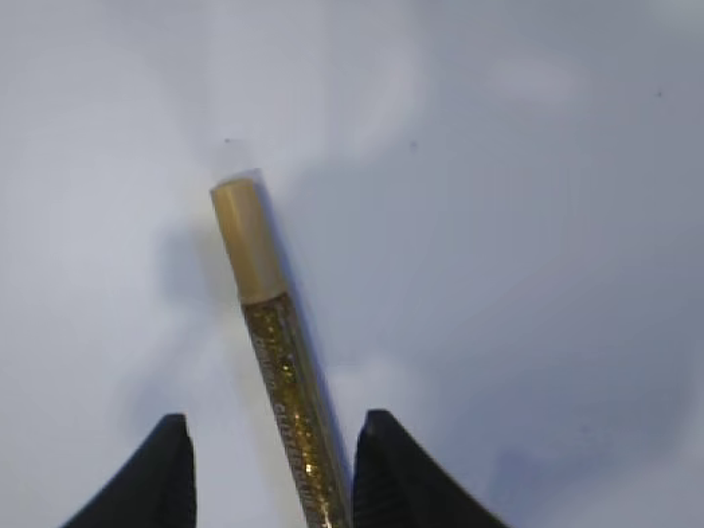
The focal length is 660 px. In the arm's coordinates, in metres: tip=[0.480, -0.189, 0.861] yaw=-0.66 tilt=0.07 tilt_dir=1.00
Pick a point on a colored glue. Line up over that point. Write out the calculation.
Colored glue: pixel (288, 386)
Spot straight below the gripper: (267, 314)
Error right in the image ≈ 0.005 m
Error up in the image ≈ -0.021 m
Image right, in the arm's axes = (cos(yaw), sin(yaw)) = (cos(-0.66), sin(-0.66)) = (0.790, -0.613)
Image up, in the arm's axes = (-sin(yaw), cos(yaw)) = (0.613, 0.790)
Move = error right * image right + error up * image up = 0.005 * (0.790, -0.613) + (-0.021) * (0.613, 0.790) = (-0.009, -0.020) m
New position = tip + move = (0.480, -0.189) + (-0.009, -0.020) = (0.471, -0.209) m
Length of the move = sqrt((-0.009)^2 + (-0.020)^2) = 0.022 m
Lined up before moving (within 0.02 m)? 0.022 >= 0.02, so no
